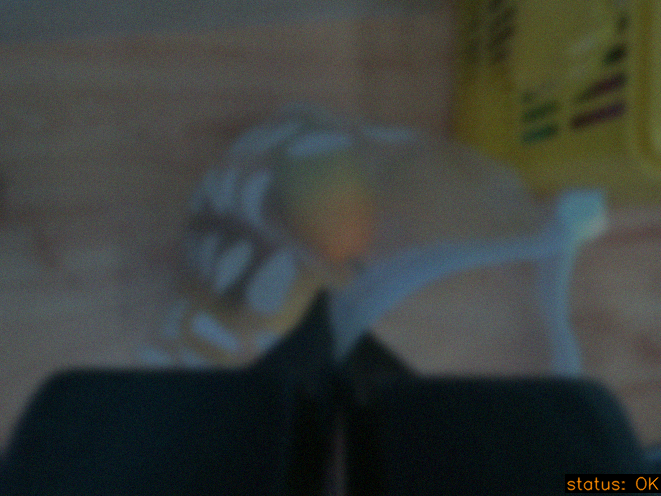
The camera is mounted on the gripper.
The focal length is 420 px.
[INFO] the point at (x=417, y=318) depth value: 40.6 cm
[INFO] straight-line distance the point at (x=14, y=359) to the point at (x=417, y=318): 33.5 cm
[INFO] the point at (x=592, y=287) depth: 46.9 cm
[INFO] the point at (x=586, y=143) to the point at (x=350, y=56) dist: 23.7 cm
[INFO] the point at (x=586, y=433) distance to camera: 3.1 cm
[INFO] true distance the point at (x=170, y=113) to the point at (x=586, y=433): 37.2 cm
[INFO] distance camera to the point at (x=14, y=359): 31.2 cm
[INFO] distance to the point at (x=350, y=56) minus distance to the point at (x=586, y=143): 16.2 cm
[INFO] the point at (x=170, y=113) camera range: 34.7 cm
